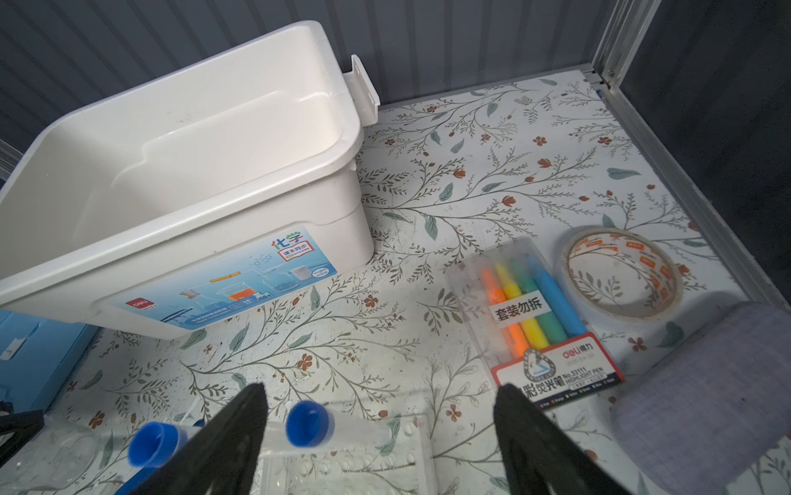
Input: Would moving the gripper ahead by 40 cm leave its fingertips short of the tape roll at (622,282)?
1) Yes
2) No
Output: 2
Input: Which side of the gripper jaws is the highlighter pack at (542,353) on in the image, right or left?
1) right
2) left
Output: 1
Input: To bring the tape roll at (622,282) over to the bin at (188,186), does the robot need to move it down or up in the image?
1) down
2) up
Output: 2
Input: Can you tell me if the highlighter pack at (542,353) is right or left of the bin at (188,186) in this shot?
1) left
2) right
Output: 2
